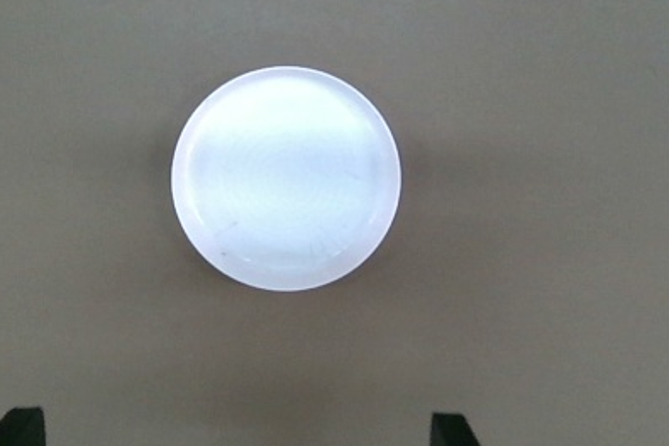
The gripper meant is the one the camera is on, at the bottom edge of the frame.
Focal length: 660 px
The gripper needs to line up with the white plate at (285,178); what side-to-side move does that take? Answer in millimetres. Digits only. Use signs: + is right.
+13

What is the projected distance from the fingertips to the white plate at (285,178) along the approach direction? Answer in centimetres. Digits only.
37.6

